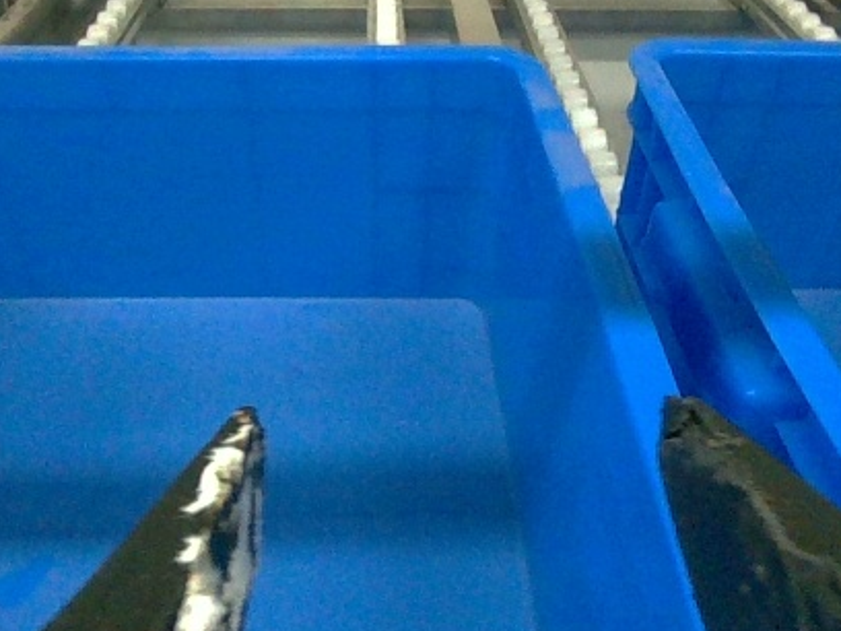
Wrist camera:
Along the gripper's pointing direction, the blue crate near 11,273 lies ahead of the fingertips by 13 inches.
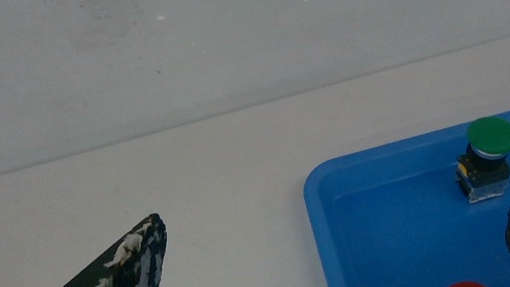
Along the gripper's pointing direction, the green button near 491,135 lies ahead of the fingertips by 8 inches.
